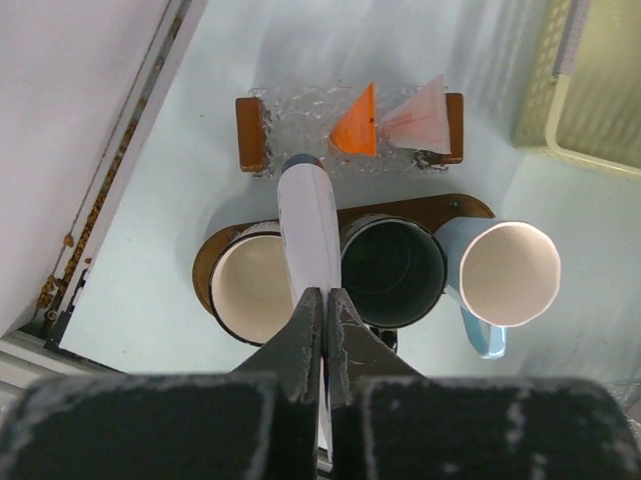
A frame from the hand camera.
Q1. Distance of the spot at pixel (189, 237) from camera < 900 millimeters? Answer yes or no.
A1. yes

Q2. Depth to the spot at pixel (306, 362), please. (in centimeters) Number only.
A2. 8.2

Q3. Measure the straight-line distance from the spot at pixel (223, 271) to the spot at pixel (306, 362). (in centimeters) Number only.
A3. 25.2

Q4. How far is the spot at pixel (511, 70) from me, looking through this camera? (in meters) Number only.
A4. 0.439

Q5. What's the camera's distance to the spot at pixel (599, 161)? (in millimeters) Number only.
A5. 372

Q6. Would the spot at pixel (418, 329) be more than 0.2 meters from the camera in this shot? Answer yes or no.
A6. yes

